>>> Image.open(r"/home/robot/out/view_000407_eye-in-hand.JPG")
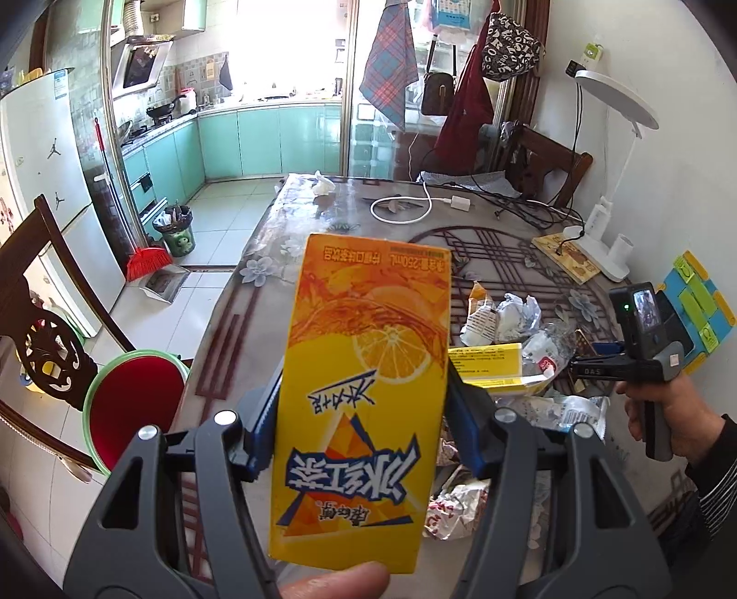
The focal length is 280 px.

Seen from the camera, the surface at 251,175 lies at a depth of 97 inches.
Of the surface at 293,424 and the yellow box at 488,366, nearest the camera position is the surface at 293,424.
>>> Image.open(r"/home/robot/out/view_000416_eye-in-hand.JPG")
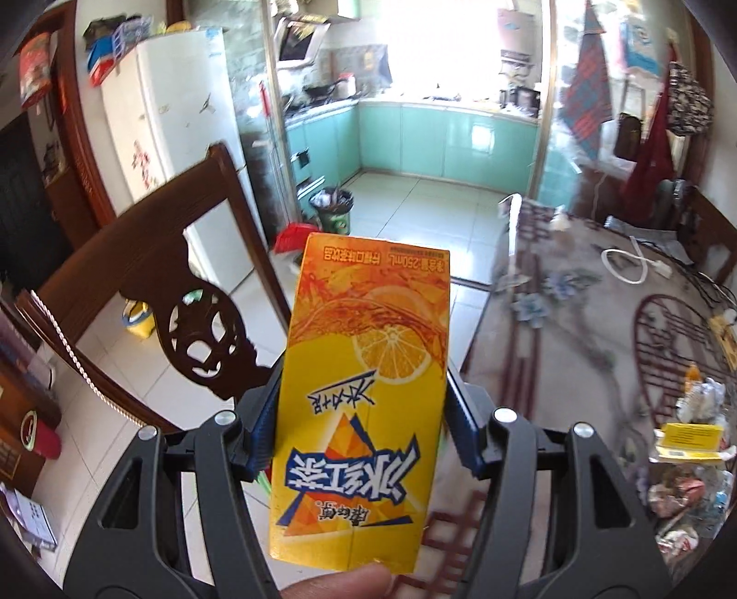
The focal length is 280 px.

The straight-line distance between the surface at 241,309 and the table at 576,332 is 58 inches.
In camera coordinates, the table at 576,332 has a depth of 12 inches.
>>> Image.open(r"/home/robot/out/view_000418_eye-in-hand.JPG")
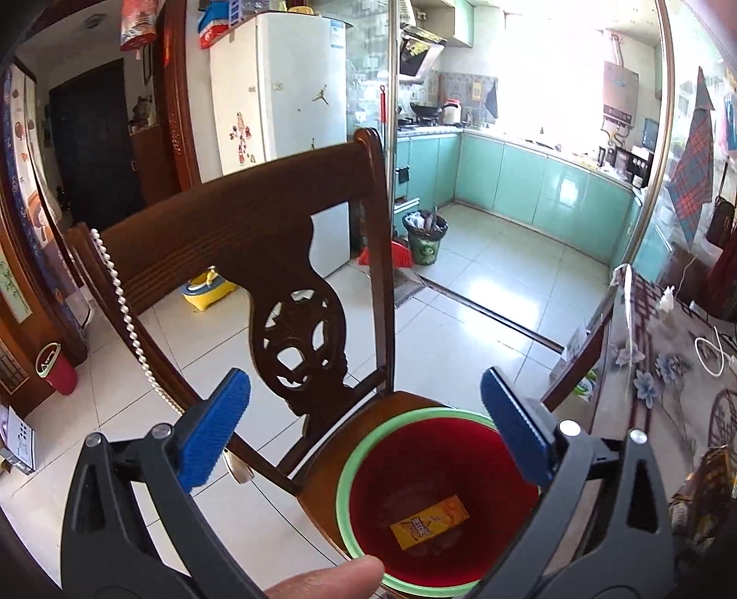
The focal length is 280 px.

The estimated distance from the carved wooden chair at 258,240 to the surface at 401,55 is 92 inches.
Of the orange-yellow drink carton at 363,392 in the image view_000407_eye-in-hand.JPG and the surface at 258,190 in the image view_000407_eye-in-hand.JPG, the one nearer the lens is the orange-yellow drink carton at 363,392 in the image view_000407_eye-in-hand.JPG.
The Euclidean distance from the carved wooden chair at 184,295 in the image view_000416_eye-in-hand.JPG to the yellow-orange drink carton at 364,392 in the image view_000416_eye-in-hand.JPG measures 16 inches.
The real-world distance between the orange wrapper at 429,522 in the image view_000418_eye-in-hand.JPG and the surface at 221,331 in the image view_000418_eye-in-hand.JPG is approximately 52 inches.
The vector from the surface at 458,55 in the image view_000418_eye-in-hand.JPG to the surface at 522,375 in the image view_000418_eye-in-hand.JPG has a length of 123 inches.
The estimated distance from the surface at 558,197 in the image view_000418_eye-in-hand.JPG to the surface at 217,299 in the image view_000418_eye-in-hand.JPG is 106 inches.
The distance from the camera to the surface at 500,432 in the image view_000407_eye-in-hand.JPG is 3 inches.
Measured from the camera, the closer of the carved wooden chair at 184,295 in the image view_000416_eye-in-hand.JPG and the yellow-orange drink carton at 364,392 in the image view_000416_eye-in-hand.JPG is the yellow-orange drink carton.
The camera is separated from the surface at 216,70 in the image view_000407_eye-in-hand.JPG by 78 inches.
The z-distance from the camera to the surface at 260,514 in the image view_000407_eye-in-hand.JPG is 7 inches.
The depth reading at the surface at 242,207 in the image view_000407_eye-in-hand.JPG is 81 inches.
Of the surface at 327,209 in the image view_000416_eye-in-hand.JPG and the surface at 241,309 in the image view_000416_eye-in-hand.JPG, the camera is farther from the surface at 327,209 in the image view_000416_eye-in-hand.JPG.
